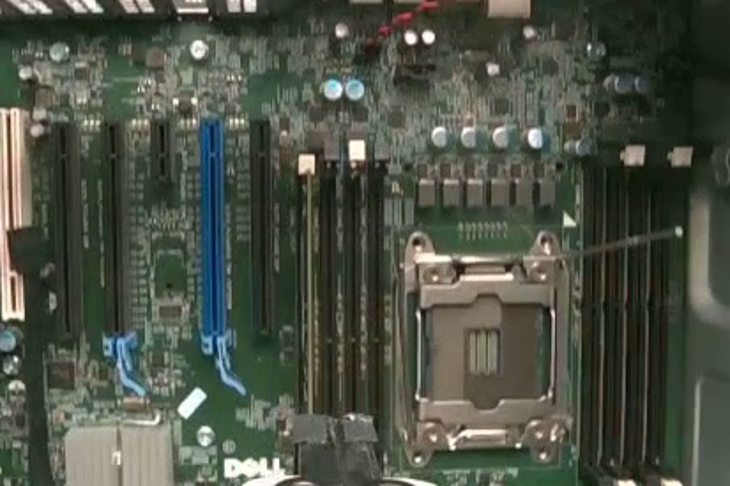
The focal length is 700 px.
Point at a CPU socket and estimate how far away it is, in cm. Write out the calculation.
Position in the image: (481, 317)
Opposite edges: (481, 256), (484, 447)
Span in pixels = sqrt((484 - 481)^2 + (447 - 256)^2) = 191 px
Physical span: about 8.3 cm
Distance = focal length * physical span / span in pixels = 700 * 8.3 / 191 = 30.4 cm
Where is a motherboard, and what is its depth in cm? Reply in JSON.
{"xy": [308, 211], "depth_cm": 27.3}
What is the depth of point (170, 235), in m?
0.30
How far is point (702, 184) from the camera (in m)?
0.30
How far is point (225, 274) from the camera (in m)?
0.30
